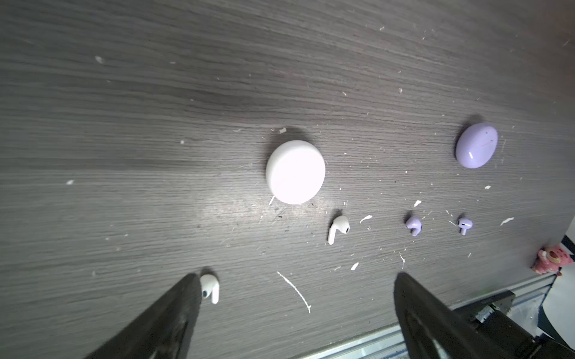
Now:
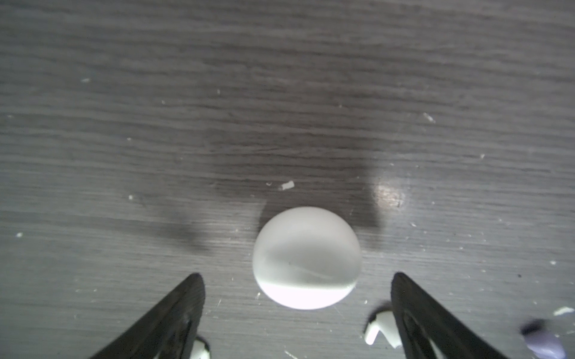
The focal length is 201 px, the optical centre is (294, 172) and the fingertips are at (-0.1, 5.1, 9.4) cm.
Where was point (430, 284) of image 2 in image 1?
[357, 193]
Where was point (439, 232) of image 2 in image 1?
[357, 156]
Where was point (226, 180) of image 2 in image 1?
[248, 128]
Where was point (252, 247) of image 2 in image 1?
[262, 172]
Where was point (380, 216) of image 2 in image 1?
[329, 148]
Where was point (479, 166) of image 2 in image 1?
[367, 118]
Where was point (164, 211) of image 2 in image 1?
[205, 152]
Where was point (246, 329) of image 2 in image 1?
[250, 254]
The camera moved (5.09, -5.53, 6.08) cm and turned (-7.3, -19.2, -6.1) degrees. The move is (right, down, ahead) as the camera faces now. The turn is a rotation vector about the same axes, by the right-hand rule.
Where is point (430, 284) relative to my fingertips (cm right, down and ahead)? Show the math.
Match in image 1: (357, 193)
Lens distortion: small
Corrected for the turn = (357, 193) rotated by (7.3, 19.2, 6.1) degrees = (440, 180)
Shift in y = 180 − 284 = -104 px
Pixels from centre = 180 − 172 = 8 px
Depth = (focal length × move down − pixels from centre × move ahead) / shift = (201 × (-5.53) − 8 × 6.08) / (-104) = (-1111.53 − 48.64) / (-104) = -1160.17 / (-104) = 11.2 cm
Right of the camera ≈ 7.6 cm
Down from the camera ≈ 5.9 cm
From the fingertips = (right, down, depth) − fingertips = (7.6, 5.9, 11.2) − (-0.1, 5.1, 9.4) = (7.7, 0.8, 1.8) cm
Between the fingers? no
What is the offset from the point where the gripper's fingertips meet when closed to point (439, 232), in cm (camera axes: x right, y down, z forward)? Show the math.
Match in image 1: (357, 156)
Lens distortion: small
Corrected for the turn = (357, 156) rotated by (7.3, 19.2, 6.1) degrees = (449, 136)
Shift in y = 136 − 232 = -96 px
Pixels from centre = 136 − 172 = -36 px
Depth = (focal length × move down − pixels from centre × move ahead) / shift = (201 × (-5.53) − (-36) × 6.08) / (-96) = (-1111.53 − (-218.88)) / (-96) = -892.65 / (-96) = 9.3 cm
Right of the camera ≈ 6.7 cm
Down from the camera ≈ 2.6 cm
From the fingertips = (right, down, depth) − fingertips = (6.7, 2.6, 9.3) − (-0.1, 5.1, 9.4) = (6.8, -2.5, -0.1) cm
Between the fingers? no
